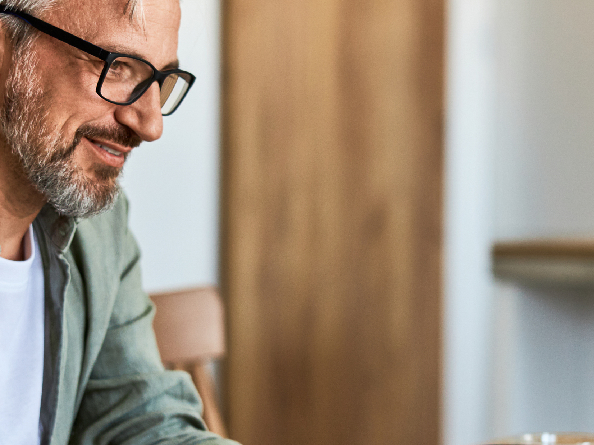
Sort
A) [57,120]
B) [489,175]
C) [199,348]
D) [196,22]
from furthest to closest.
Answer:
[489,175], [196,22], [199,348], [57,120]

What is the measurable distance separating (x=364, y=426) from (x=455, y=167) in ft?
2.11

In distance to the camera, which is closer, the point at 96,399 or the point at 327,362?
the point at 96,399

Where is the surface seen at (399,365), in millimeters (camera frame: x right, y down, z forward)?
(238, 334, 3641)

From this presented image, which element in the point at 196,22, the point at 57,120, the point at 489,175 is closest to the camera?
the point at 57,120

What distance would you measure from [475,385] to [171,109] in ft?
7.73

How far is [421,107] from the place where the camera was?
3.59 meters

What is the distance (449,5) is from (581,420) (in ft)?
3.38

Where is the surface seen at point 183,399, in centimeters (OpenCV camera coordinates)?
(-12, 18, 158)

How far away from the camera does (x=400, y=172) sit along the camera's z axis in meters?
3.60

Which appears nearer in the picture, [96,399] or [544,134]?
[96,399]

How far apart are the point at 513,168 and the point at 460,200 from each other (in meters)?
0.29

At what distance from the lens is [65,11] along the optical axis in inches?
54.0

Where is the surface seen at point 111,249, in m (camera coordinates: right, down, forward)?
(-0.19, 0.03, 1.58)

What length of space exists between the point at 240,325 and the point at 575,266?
74cm

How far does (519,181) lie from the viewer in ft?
12.7

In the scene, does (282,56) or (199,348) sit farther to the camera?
(282,56)

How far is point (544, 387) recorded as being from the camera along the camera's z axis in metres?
3.73

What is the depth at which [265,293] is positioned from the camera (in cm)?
343

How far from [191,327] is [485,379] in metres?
1.86

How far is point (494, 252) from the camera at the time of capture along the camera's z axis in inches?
143

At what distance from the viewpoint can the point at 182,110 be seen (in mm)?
3195

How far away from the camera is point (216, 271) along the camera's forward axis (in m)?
3.39
